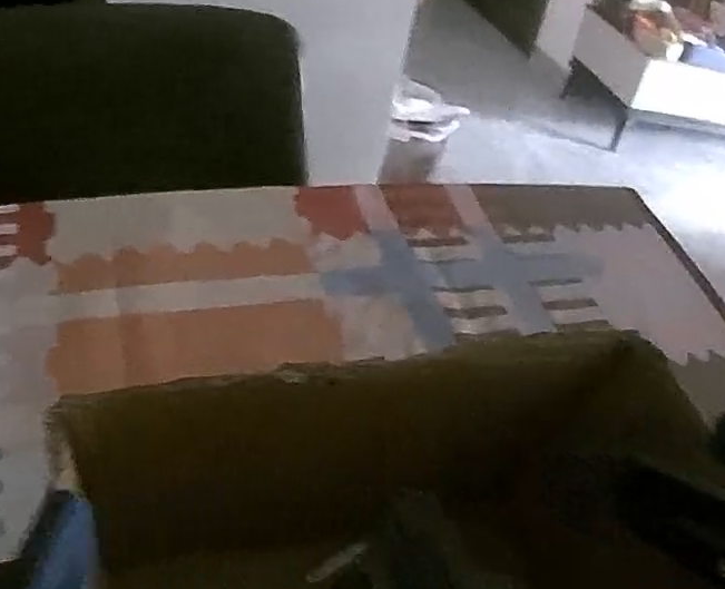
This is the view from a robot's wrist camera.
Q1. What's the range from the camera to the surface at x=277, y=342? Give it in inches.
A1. 17.1

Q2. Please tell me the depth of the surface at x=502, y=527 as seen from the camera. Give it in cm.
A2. 35.5

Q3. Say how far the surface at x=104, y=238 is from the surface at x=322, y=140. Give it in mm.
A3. 1069

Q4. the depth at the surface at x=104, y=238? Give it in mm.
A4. 471

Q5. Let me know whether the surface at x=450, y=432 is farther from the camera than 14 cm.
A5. Yes

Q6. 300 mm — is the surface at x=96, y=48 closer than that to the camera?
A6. No

